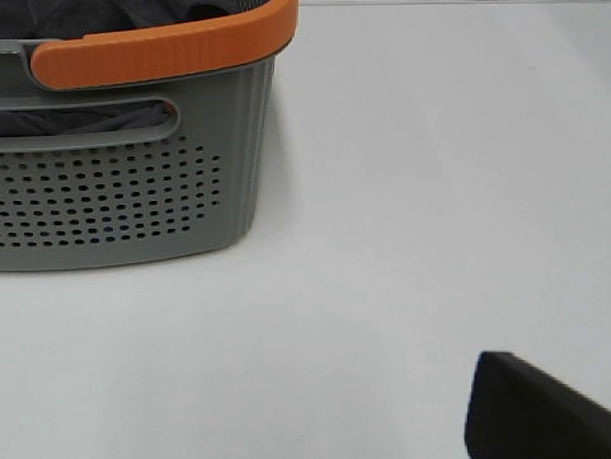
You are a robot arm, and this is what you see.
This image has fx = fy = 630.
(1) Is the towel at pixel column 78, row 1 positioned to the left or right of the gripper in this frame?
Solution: left
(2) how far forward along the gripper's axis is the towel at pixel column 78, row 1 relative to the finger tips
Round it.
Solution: 39 centimetres
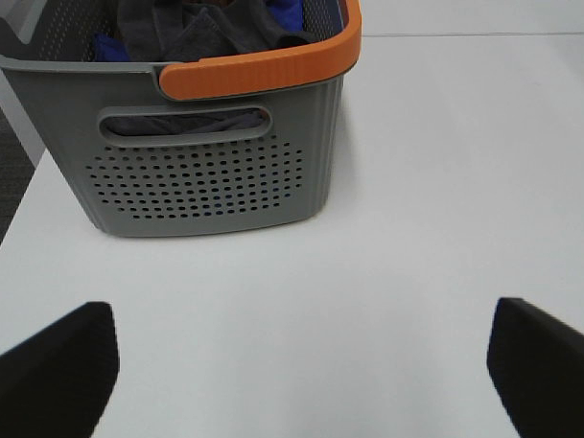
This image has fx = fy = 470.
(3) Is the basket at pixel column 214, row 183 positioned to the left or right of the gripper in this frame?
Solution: left
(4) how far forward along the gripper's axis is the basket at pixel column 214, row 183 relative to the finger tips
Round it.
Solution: 27 centimetres
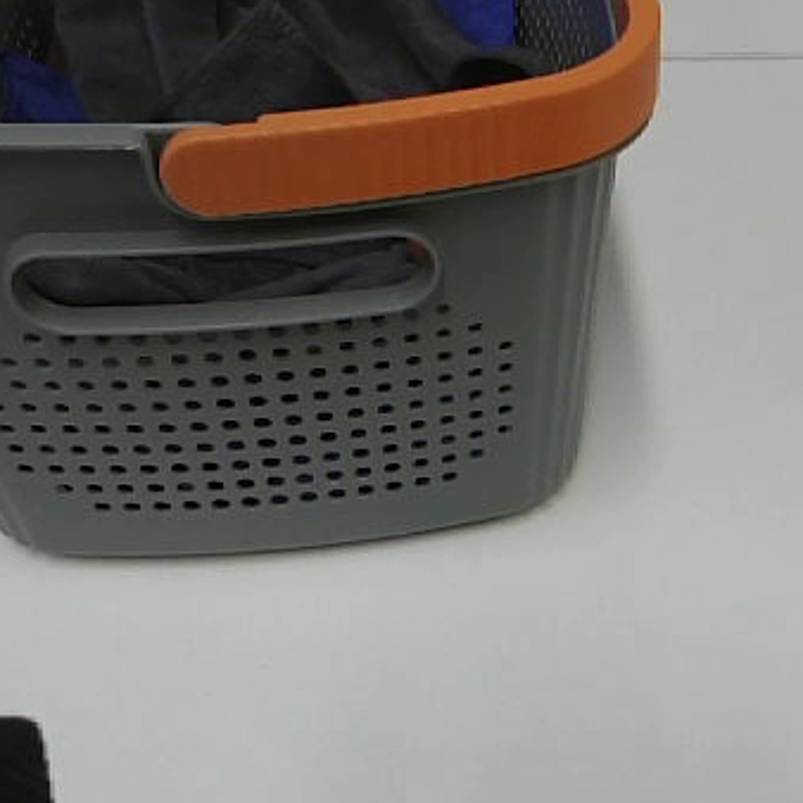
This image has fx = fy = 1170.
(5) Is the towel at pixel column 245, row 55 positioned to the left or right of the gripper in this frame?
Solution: left
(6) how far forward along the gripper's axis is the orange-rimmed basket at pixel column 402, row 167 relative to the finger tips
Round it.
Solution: 22 centimetres
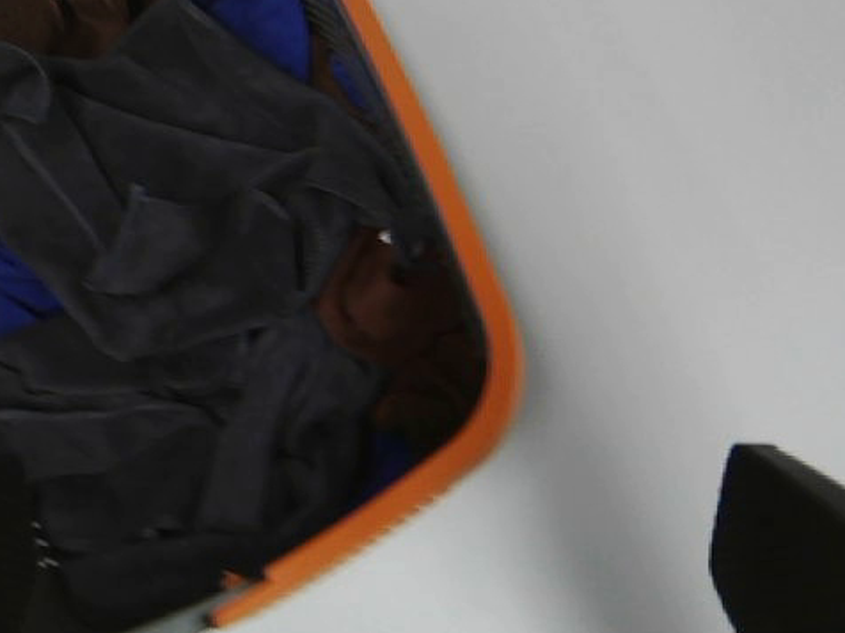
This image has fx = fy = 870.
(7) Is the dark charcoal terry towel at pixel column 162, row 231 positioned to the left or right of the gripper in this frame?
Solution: left
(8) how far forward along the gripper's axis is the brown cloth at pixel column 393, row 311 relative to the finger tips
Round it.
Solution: 27 centimetres
